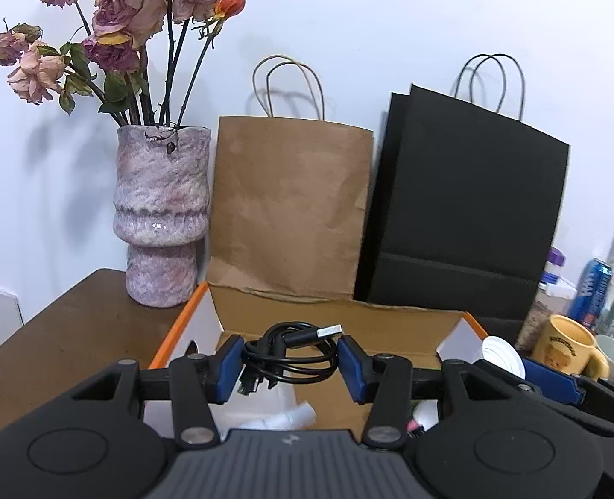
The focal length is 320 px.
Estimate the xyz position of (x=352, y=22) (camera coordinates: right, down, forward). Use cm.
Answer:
(6.9, -32.8, 37.4)

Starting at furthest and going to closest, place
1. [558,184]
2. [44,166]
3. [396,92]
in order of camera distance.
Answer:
[44,166], [396,92], [558,184]

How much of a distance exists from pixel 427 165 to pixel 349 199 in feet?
0.35

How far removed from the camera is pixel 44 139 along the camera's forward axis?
432 mm

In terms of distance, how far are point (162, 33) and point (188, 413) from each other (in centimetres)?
52.9

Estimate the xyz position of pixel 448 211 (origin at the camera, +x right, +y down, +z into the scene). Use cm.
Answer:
(16.7, -4.6, 34.8)

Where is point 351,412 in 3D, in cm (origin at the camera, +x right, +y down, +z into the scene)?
(4.5, 15.9, 28.1)

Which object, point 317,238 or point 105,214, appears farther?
point 105,214

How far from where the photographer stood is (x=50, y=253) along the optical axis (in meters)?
0.51

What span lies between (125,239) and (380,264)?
1.023ft

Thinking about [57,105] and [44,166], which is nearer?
[57,105]

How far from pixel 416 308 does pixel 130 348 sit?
33.9cm

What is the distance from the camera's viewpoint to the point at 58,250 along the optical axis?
503mm

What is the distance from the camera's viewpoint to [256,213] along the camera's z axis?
1.332ft

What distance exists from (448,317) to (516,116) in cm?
34.5

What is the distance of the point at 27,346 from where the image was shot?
0.834 feet

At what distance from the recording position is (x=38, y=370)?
0.23 metres

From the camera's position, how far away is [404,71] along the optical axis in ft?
1.29

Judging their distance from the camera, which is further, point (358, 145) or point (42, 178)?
point (42, 178)

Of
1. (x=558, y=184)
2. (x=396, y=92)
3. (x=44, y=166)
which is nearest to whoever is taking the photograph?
(x=558, y=184)

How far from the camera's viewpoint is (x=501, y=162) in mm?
327

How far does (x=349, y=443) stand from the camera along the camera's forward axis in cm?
5.6

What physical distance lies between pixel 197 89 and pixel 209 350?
0.36 meters
